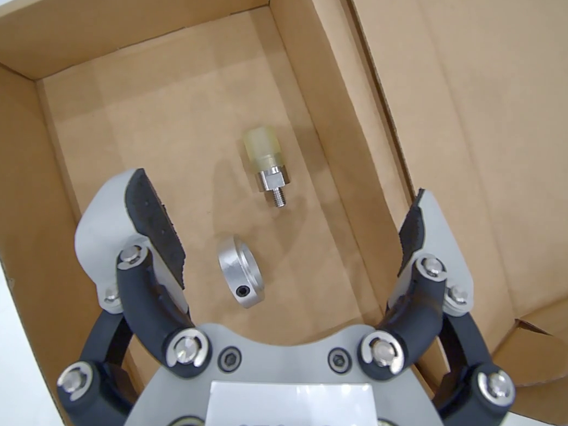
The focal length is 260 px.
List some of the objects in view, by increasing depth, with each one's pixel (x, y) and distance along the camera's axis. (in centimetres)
silver metal shaft collar: [240, 270], 15.9 cm
metal threaded bolt fitting: [263, 148], 19.0 cm

